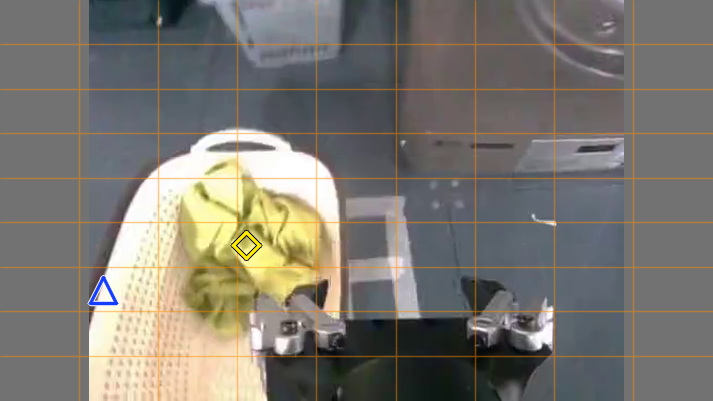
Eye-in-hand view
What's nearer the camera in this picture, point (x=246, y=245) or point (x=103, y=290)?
Point (x=103, y=290), it seems.
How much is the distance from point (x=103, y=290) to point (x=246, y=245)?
Close to 18 cm.
